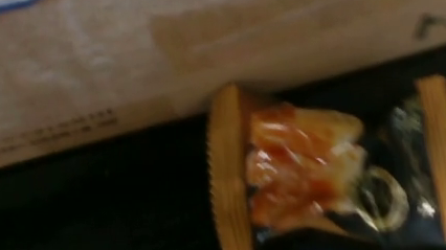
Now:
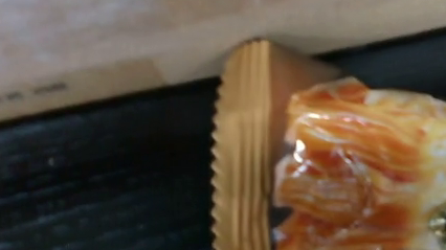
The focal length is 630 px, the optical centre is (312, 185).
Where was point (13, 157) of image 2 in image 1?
[80, 172]
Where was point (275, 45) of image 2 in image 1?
[240, 87]
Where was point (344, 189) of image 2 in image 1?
[289, 170]
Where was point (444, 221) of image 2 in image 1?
[354, 188]
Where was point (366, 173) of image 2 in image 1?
[302, 159]
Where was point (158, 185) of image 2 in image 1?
[174, 184]
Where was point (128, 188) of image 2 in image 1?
[154, 188]
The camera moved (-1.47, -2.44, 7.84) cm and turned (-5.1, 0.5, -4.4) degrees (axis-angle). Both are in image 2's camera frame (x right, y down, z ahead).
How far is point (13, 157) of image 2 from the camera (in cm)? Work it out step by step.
In image 1: (80, 172)
Lens distortion: small
With the camera's turn undone = (80, 172) rotated by (5.1, -0.5, 4.4) degrees = (76, 97)
Parallax in x = 76 - 13 = 63 px
Pixels from centre = 76 - 312 = -236 px
Depth = (focal length × move right - pixels from centre × move ahead) / parallax = (630 × (-1.47) - (-236) × 7.84) / 63 = (-926.1 - (-1850.24)) / 63 = 924.14 / 63 = 14.7 cm
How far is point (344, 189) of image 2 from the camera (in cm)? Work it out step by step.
In image 1: (289, 170)
Lens distortion: small
With the camera's turn undone = (289, 170) rotated by (5.1, -0.5, 4.4) degrees = (287, 112)
Parallax in y = 112 - 189 = -77 px
Pixels from centre = 112 - 185 = -73 px
Depth = (focal length × move down - pixels from centre × move ahead) / parallax = (630 × (-2.44) - (-73) × 7.84) / (-77) = (-1537.2 - (-572.32)) / (-77) = -964.88 / (-77) = 12.5 cm
